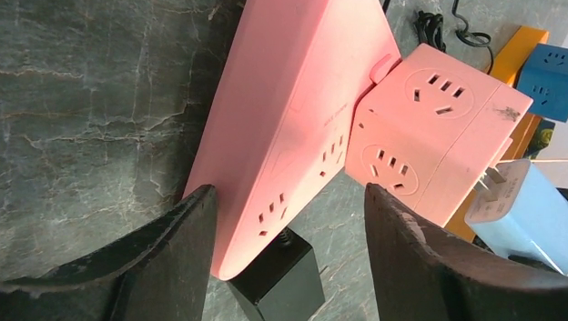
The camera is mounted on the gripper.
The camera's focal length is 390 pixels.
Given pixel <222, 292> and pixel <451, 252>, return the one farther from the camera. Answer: Pixel <222, 292>.
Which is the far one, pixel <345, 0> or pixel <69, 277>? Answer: Pixel <345, 0>.
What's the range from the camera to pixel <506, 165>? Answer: Approximately 190 mm.
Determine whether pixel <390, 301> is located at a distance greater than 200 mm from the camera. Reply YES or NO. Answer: NO.
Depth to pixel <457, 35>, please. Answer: Approximately 331 mm.
